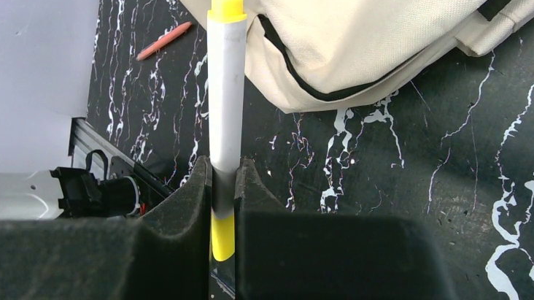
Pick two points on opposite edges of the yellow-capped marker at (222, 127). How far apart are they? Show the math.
Actual size ≈ 1.2 cm
Edges: (209, 127), (241, 127)
Size in the image = 241 - 209 = 32 px
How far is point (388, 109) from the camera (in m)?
0.267
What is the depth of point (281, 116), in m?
0.341
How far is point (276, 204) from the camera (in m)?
0.088
